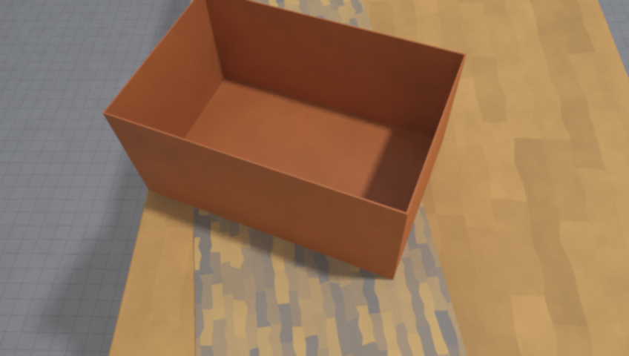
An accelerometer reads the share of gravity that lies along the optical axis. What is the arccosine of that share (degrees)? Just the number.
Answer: 33
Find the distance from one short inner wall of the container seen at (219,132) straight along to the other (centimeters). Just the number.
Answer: 28.0
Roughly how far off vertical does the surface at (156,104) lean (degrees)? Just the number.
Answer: 0
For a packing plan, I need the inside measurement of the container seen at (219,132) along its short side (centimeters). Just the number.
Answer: 17.9
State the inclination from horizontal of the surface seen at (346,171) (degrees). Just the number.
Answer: 0
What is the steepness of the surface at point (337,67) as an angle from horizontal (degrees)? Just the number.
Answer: 90
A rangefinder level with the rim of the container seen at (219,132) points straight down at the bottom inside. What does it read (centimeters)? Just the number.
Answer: 13.2
